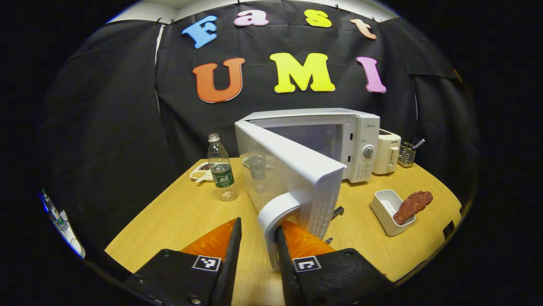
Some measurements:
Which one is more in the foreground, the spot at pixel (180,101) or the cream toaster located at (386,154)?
The cream toaster located at (386,154)
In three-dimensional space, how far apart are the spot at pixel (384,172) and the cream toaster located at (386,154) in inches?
3.1 inches
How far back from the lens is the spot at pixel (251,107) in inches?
28.8 inches
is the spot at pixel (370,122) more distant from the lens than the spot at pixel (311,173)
Yep
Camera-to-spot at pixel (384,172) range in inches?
16.9 inches
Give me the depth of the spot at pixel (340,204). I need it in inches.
13.4 inches
